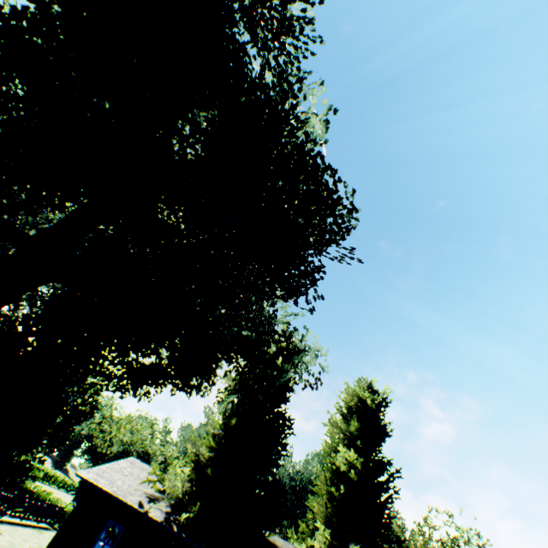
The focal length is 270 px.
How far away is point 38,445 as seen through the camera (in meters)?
7.09

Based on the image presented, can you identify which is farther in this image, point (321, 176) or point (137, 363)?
point (137, 363)

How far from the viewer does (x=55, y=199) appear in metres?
17.8

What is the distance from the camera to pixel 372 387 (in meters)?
35.6

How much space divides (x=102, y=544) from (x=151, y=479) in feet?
26.3

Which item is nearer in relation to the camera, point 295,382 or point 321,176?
point 321,176

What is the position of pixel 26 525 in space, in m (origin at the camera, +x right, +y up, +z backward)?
(-21.44, -21.74, -23.70)

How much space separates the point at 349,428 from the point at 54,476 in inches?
3042

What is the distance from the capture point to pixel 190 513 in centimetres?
1553

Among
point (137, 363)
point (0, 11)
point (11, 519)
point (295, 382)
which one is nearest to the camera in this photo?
point (0, 11)

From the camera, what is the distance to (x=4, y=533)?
19.0 metres

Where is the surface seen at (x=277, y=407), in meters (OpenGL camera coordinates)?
(0.33, -11.31, -23.28)

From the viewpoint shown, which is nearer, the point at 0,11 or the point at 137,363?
the point at 0,11

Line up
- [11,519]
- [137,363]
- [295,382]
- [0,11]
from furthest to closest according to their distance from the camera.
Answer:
1. [11,519]
2. [295,382]
3. [137,363]
4. [0,11]

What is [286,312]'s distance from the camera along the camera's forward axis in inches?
844

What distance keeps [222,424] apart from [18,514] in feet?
69.6

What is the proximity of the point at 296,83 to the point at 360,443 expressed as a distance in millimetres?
33323

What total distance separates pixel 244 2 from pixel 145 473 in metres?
26.0

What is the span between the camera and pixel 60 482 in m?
68.4

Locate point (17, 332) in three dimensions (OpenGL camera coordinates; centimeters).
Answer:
(-611, -140, -653)

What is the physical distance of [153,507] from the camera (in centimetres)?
1523

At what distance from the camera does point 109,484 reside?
15.5m

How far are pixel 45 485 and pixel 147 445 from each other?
23.4 metres
